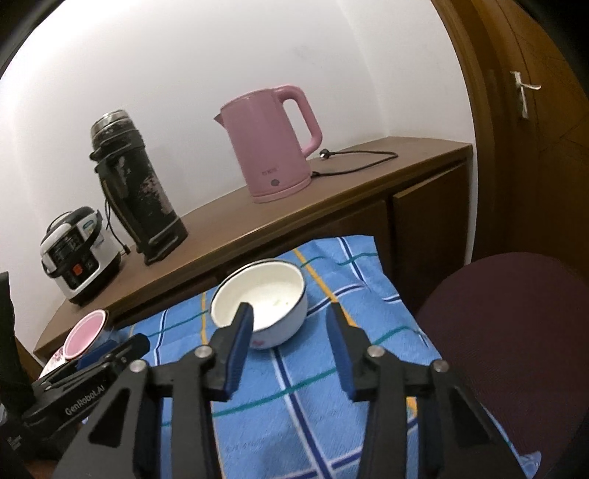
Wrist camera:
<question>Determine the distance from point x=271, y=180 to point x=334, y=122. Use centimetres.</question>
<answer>45.4 cm</answer>
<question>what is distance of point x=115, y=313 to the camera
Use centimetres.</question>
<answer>33.4 cm</answer>
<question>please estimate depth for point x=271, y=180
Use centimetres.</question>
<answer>43.6 cm</answer>
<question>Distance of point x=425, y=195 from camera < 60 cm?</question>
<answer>yep</answer>
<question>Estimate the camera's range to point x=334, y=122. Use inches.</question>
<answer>27.3 in</answer>
